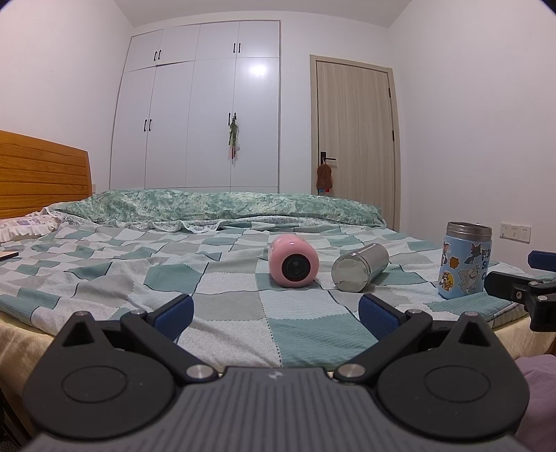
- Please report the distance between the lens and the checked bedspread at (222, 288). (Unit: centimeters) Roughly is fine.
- 39 centimeters.
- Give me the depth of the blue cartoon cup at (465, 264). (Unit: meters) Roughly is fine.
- 0.29 meters.
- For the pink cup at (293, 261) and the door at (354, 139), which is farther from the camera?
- The door.
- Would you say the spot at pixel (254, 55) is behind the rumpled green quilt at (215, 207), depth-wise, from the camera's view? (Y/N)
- Y.
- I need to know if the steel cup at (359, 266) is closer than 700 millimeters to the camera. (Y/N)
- Y.
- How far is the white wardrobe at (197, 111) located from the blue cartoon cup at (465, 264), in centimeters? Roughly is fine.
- 248 centimeters.
